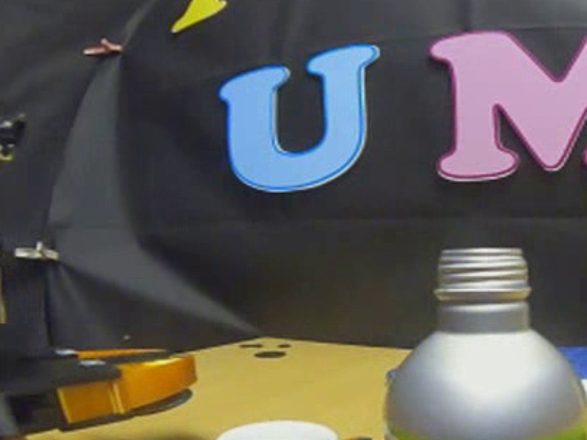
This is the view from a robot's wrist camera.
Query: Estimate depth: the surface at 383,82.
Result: 70.8 cm.
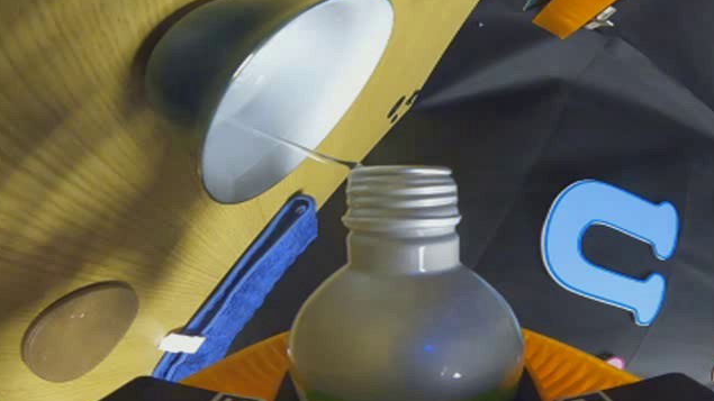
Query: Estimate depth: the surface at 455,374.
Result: 6.4 cm.
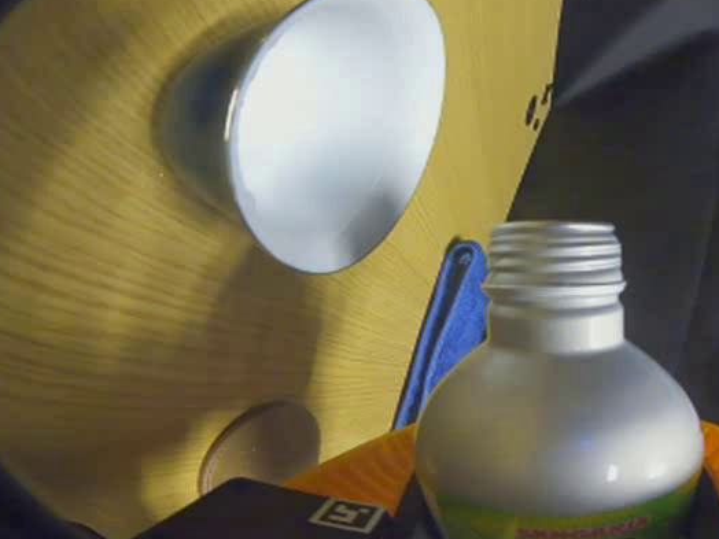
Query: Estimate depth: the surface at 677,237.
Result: 46.0 cm.
